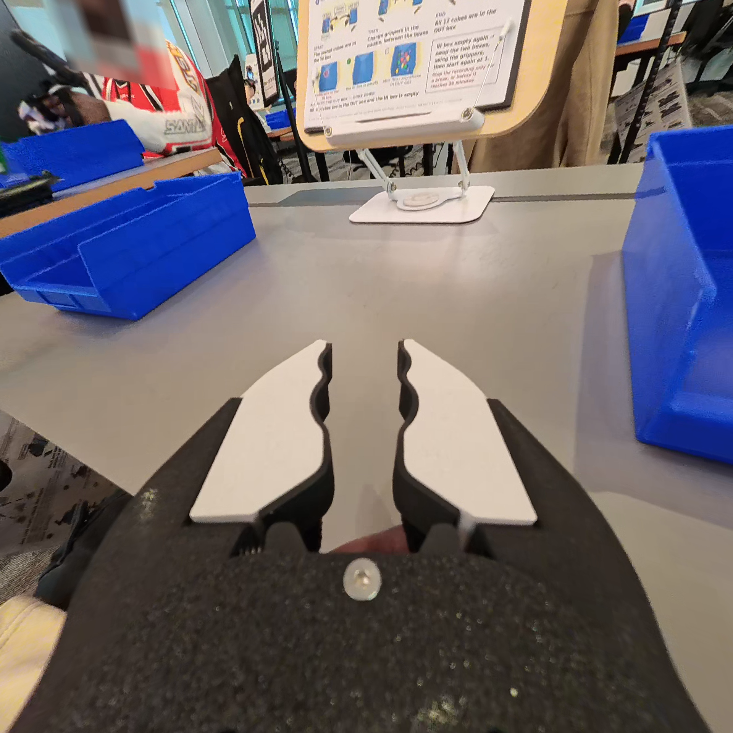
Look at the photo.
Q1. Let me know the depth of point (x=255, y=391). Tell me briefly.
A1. Estimated at 9.6 cm.

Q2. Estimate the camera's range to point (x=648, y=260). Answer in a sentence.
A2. Point (x=648, y=260) sits about 21.5 cm away.

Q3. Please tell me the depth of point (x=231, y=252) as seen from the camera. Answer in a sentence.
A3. It's 52.0 cm away.

